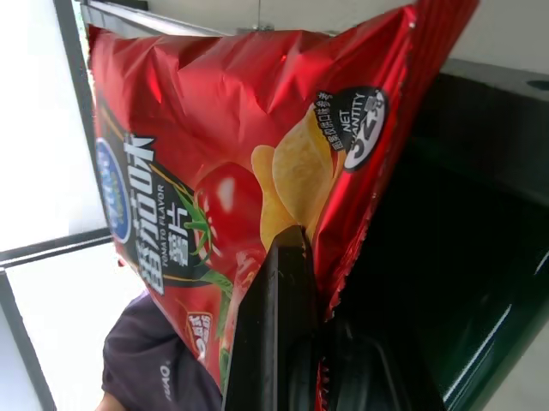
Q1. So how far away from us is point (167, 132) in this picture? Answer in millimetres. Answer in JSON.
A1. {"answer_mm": 125}

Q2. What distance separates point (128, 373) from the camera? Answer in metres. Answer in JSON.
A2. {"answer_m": 0.805}

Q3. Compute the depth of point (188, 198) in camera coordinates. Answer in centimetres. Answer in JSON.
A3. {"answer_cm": 12.8}

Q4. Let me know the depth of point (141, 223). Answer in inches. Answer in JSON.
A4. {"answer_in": 6.1}

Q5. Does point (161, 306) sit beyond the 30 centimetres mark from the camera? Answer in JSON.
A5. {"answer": false}

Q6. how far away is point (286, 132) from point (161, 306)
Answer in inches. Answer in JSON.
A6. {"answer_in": 4.6}

